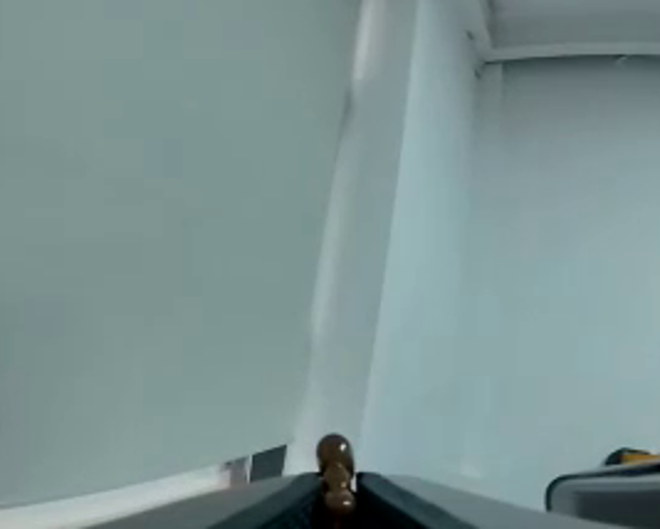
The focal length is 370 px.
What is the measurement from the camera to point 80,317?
0.540m

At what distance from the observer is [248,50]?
82.0cm

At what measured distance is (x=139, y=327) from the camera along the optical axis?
2.073 feet

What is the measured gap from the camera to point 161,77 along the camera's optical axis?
2.112 ft

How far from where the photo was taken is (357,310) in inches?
40.70

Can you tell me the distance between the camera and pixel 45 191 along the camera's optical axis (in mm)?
489

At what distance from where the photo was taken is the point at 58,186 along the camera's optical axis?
505 mm

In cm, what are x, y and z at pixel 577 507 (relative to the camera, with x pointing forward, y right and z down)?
(13.7, 11.9, 11.5)

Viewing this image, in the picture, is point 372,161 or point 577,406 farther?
point 577,406

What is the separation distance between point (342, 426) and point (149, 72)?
95.2 centimetres

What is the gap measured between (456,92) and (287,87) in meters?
1.004

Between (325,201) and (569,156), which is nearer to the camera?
(325,201)

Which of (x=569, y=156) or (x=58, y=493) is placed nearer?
(x=58, y=493)

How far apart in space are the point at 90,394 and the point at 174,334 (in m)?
0.194

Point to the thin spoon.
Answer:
(334, 463)

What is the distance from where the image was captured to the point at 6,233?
1.453ft

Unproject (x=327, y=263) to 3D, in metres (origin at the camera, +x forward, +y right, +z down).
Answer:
(1.109, -0.008, -0.004)

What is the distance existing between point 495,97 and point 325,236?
1.595 metres
